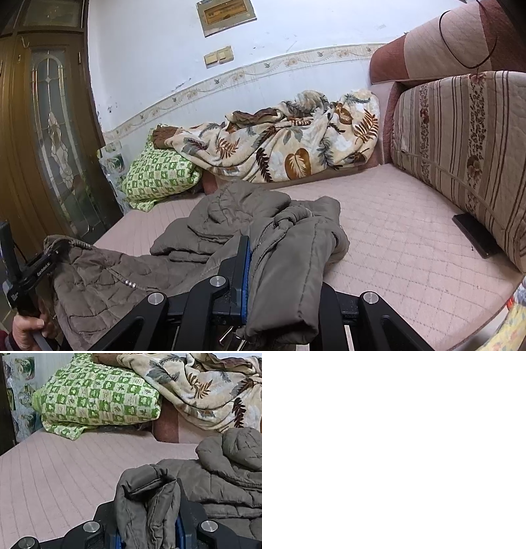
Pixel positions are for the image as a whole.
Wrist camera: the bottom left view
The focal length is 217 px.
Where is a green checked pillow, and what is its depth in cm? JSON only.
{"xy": [96, 397], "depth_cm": 76.6}
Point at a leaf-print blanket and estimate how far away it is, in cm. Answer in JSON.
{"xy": [240, 391], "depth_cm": 79.5}
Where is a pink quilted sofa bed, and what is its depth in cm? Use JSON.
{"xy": [39, 482], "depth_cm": 51.3}
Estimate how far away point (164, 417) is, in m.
0.844
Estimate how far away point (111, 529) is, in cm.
7.9
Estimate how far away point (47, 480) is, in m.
0.524
